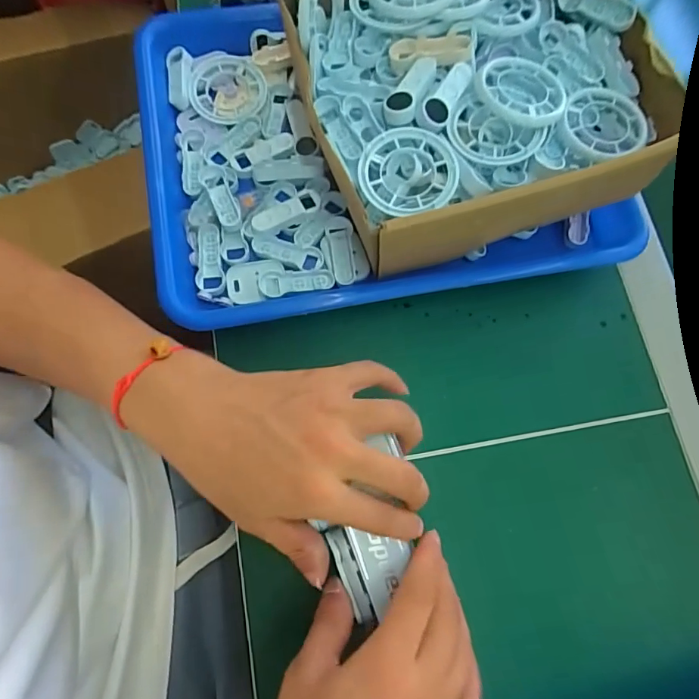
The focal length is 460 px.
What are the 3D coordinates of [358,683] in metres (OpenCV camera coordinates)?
(0.004, 0.143, 0.198)

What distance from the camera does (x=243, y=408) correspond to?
0.728 feet

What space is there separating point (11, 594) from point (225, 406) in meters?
0.131

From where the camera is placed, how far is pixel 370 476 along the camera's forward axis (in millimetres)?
219

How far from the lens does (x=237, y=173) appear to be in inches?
13.12

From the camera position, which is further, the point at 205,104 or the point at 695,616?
the point at 205,104

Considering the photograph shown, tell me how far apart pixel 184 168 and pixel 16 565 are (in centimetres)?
26.2

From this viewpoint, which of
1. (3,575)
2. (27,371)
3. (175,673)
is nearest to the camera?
(3,575)

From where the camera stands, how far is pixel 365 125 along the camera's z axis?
0.287 meters

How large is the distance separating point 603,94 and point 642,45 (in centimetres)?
3.7

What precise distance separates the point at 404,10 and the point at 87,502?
36.3cm

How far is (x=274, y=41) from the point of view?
0.356 metres

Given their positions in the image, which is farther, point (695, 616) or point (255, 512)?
point (695, 616)

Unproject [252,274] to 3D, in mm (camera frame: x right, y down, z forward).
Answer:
(-67, -52, 320)

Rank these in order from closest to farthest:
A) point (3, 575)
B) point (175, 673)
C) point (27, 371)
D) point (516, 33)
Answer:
1. point (3, 575)
2. point (27, 371)
3. point (516, 33)
4. point (175, 673)

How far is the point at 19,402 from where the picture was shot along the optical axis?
317mm

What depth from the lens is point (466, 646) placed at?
0.757ft

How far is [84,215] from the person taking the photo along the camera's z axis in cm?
60.6

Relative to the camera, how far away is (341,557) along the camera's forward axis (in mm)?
250

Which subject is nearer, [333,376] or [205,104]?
[333,376]

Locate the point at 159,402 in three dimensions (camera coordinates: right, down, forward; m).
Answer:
(-0.091, 0.025, 0.222)

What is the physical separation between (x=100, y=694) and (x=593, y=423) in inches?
14.04

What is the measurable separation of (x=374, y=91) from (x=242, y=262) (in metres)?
0.139
